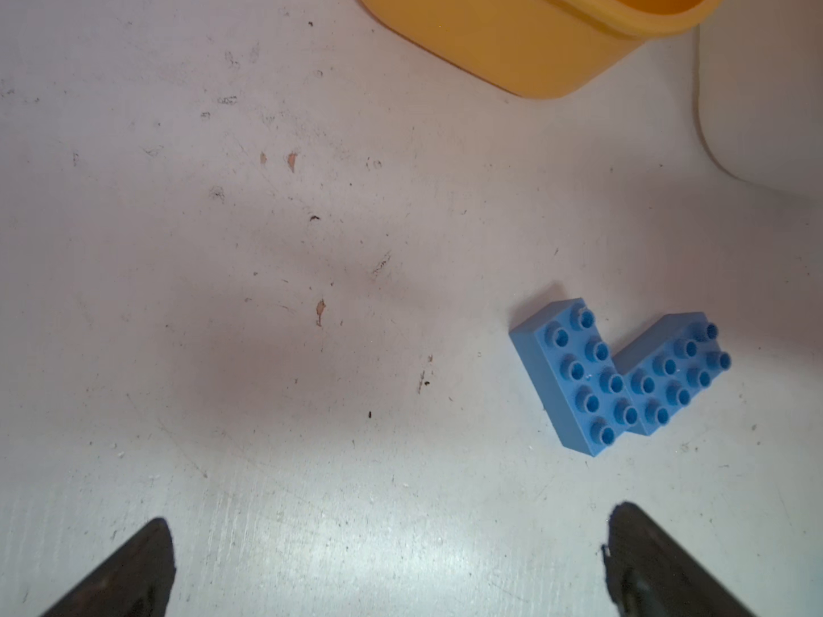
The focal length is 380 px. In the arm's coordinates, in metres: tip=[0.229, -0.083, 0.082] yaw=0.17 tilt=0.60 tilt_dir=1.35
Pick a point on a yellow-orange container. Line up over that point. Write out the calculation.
Yellow-orange container: at (534, 41)
Spot straight below the gripper: (310, 467)
Gap right in the picture: about 0.085 m
Gap up in the picture: about 0.164 m
Picture right, in the arm's axes = (cos(yaw), sin(yaw)) = (cos(0.17), sin(0.17)) = (0.986, 0.169)
Picture up, in the arm's axes = (-sin(yaw), cos(yaw)) = (-0.169, 0.986)
Move = gap right * picture right + gap up * picture up = 0.085 * (0.986, 0.169) + 0.164 * (-0.169, 0.986) = (0.056, 0.176) m
Target = tip + move = (0.229, -0.083) + (0.056, 0.176) = (0.285, 0.093) m
Length of the move = sqrt(0.056^2 + 0.176^2) = 0.185 m
Lined up already (within 0.02 m)? 0.185 >= 0.02, so no
